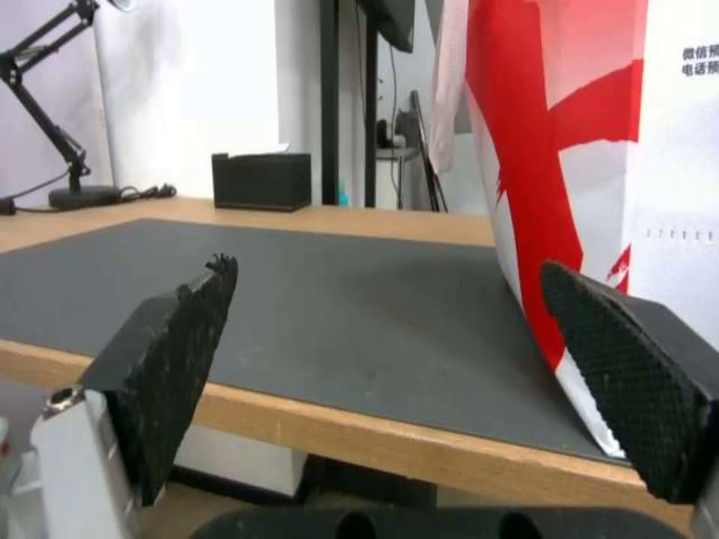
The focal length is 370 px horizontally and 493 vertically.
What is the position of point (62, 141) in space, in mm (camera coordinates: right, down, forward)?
(-720, -225, 873)

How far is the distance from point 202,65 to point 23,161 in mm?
659

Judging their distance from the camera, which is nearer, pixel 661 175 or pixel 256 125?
pixel 661 175

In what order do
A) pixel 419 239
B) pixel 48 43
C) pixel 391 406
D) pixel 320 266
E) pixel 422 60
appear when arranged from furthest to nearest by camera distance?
pixel 422 60
pixel 48 43
pixel 419 239
pixel 320 266
pixel 391 406

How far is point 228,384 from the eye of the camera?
279 mm

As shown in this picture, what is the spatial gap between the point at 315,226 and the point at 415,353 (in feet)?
1.417

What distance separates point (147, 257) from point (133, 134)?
66.0 centimetres

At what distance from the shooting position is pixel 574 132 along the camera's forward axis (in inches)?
8.44

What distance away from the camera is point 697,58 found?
0.182 m

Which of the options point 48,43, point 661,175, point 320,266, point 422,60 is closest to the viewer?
point 661,175

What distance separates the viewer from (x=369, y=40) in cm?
142.0

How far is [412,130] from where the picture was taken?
2797 millimetres

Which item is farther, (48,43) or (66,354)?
(48,43)

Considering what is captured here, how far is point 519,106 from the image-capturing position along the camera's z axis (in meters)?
0.244

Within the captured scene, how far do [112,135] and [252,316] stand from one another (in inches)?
38.11

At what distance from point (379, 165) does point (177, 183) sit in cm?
115.4

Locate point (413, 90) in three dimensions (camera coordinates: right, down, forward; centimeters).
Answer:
(41.2, -106.6, 294.5)

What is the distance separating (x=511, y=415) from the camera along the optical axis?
25.5 cm

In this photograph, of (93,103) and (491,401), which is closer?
(491,401)

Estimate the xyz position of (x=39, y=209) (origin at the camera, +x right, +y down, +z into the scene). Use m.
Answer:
(-0.739, -0.098, 0.832)

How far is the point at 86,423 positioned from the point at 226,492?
1.320 m

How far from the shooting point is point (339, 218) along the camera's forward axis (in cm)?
77.6

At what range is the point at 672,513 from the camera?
7.77 inches
